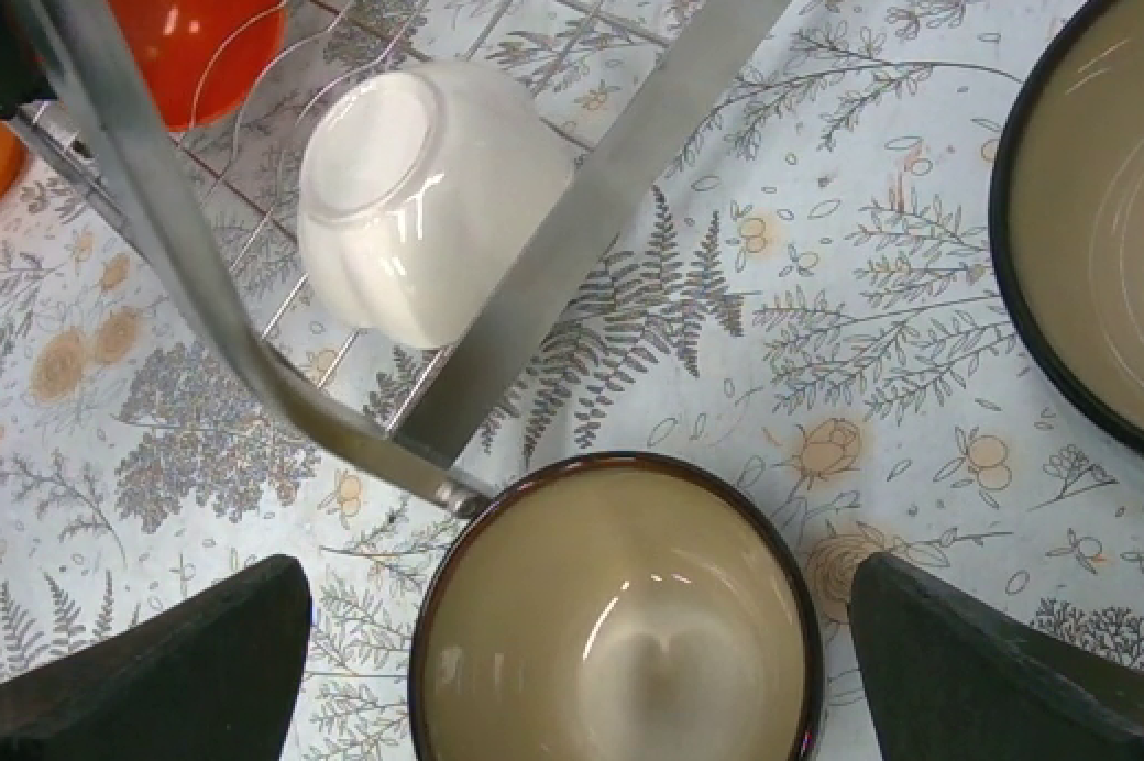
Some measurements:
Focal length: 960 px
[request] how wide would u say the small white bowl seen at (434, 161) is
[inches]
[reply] 2.9
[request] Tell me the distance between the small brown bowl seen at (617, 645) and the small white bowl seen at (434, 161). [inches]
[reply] 6.0
